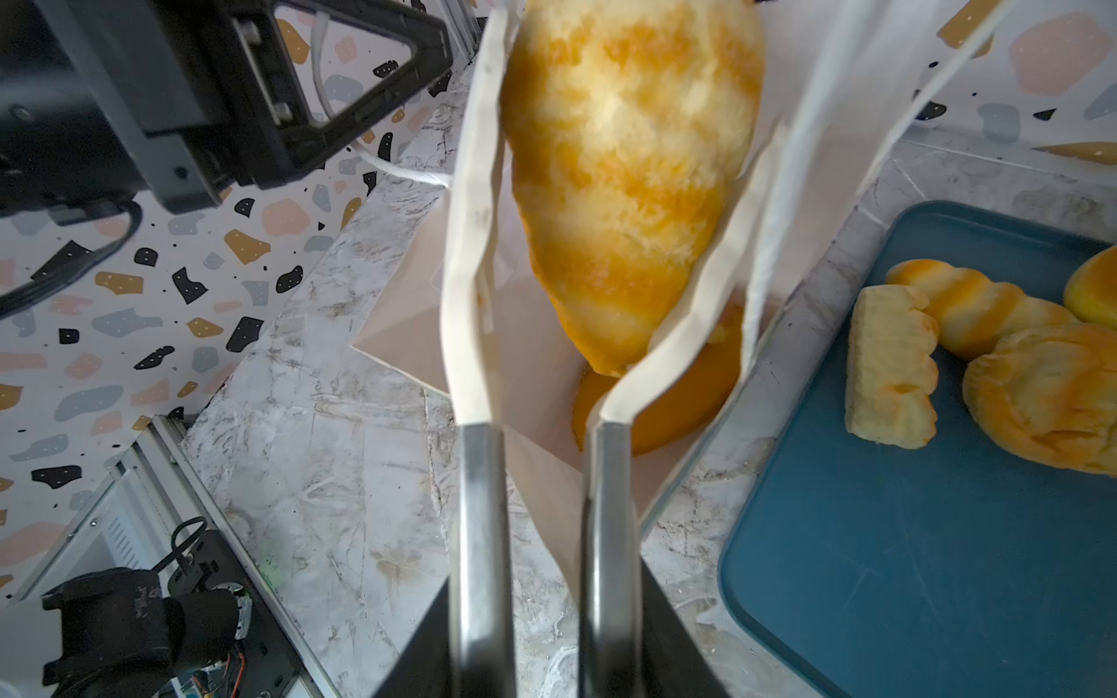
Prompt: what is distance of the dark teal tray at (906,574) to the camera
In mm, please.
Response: about 271 mm

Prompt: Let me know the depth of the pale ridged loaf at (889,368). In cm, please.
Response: about 26.9 cm

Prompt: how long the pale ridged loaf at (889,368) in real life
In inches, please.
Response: about 4.3 in

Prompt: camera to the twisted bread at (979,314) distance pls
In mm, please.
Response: about 283 mm

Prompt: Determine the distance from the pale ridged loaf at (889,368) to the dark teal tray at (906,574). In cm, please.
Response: about 13.5 cm

